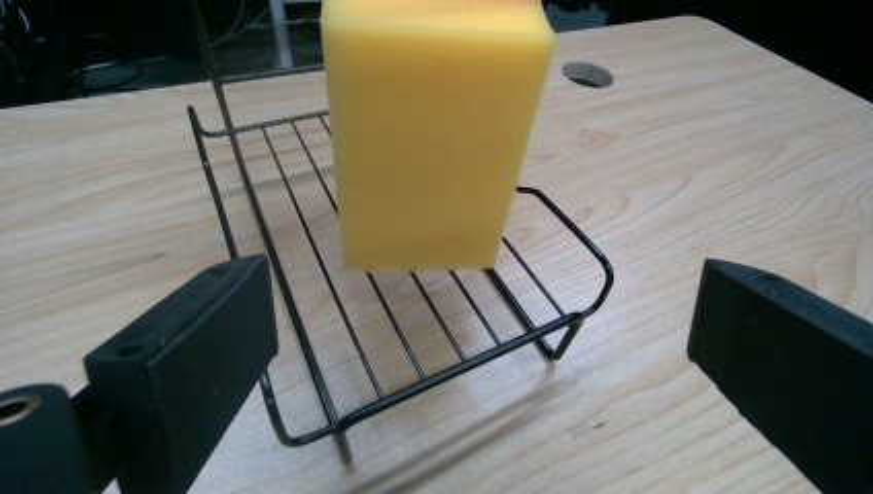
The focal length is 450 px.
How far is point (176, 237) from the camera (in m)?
0.25
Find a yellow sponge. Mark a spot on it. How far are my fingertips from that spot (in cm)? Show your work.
Where the fingertips would meet: pixel (474, 277), depth ~ 11.4 cm
Yellow sponge: pixel (437, 62), depth ~ 13.2 cm
Ahead = object depth - fingertip depth = 13.2 - 11.4 = 1.8 cm
Right of the fingertips ~ -0.9 cm
Down from the fingertips ~ -6.2 cm
Distance = sqrt(ahead**2 + right**2 + down**2) = sqrt(1.8**2 + (-0.9)**2 + (-6.2)**2) = 6.5 cm
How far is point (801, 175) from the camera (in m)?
0.35
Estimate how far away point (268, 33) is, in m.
1.63
